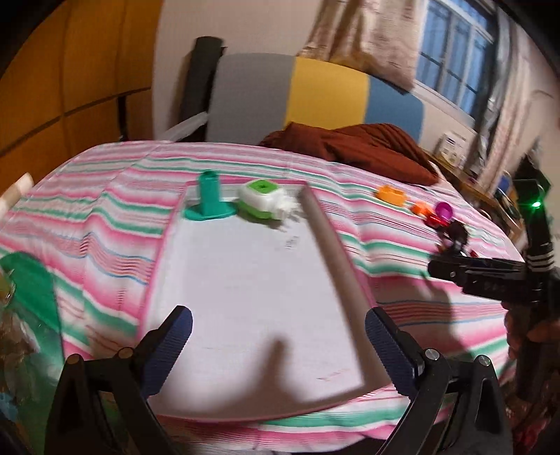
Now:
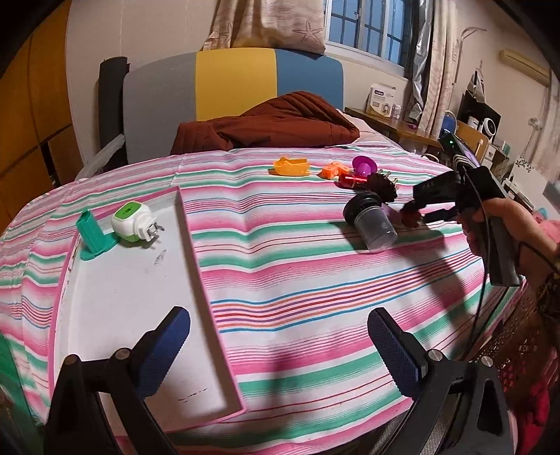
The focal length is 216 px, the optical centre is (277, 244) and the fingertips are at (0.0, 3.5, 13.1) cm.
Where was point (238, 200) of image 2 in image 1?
[351, 211]
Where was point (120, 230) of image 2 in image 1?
[253, 202]
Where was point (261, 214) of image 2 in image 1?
[376, 230]
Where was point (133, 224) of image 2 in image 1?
[270, 201]
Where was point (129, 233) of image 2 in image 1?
[262, 209]
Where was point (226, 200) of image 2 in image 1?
[342, 208]
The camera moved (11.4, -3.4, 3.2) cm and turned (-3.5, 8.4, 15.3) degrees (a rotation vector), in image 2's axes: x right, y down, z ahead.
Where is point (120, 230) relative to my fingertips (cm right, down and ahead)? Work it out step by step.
In image 1: (253, 202)
Lens distortion: too large to triangulate
Estimated depth ≈ 21.5 cm
Right of the camera ≈ -19.6 cm
Down from the camera ≈ -1.8 cm
From the fingertips = (right, down, depth) - fingertips = (-19.6, -1.8, 21.5) - (0.0, 3.5, 13.1) = (-19.6, -5.3, 8.4) cm
If I closed now, would that point be between the fingertips? no
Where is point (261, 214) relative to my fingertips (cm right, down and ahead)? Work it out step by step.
In image 1: (376, 230)
Lens distortion: too large to triangulate
Estimated depth ≈ 29.4 cm
Right of the camera = (x - centre x) × depth / focal length = (261 - 277) × 29.4 / 216 = -2.2 cm
Down from the camera = (y - centre y) × depth / focal length = (214 - 244) × 29.4 / 216 = -4.1 cm
From the fingertips = (right, down, depth) - fingertips = (-2.2, -4.1, 29.4) - (0.0, 3.5, 13.1) = (-2.2, -7.6, 16.3) cm
If I closed now, would that point be between the fingertips? no
